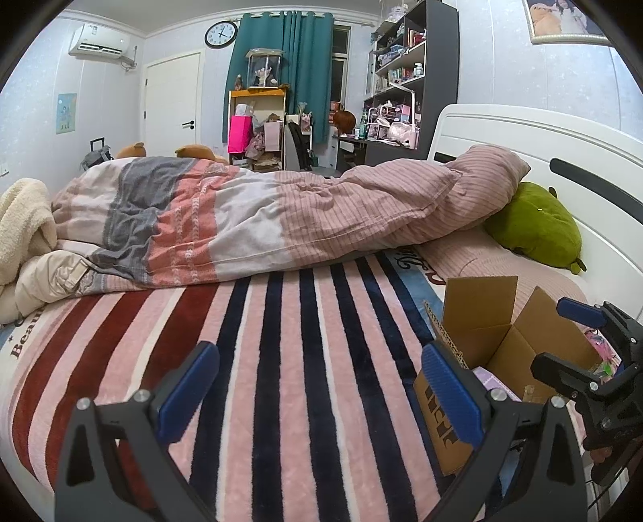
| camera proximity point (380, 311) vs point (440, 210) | point (380, 311) |
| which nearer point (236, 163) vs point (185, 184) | point (185, 184) |
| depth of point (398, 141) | 136 centimetres |
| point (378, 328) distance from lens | 41 centimetres |
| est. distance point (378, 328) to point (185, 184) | 58 centimetres |
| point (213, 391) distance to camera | 28 centimetres |
